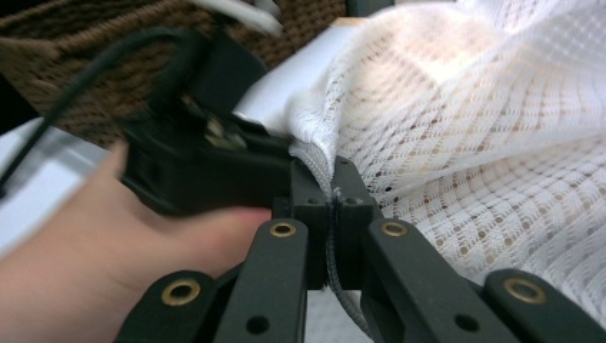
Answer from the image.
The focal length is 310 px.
Q: Does the gap between the lens and the point at (149, 293) exceed 5 inches?
A) No
B) Yes
A: A)
Q: How far does the camera sit from the point at (522, 292)?
A) 1 inch
B) 4 inches
C) 6 inches
D) 2 inches
A: D)
Q: Give an estimate of the distance between the point at (522, 292) and the point at (76, 76).
A) 6 inches
B) 11 inches
A: B)
Q: In three-dimensional space, how far apart are the point at (27, 296) and the point at (482, 203)?
A) 77 inches
B) 37 inches
C) 8 inches
D) 17 inches
A: C)
Q: depth of the point at (27, 296)
A) 5 inches
B) 10 inches
C) 2 inches
D) 1 inch
A: A)
Q: is the point at (100, 105) closer than 20 inches to the camera
A) Yes
B) No
A: A)
Q: Find the depth of the point at (157, 72).
A) 8 inches
B) 15 inches
C) 11 inches
A: C)
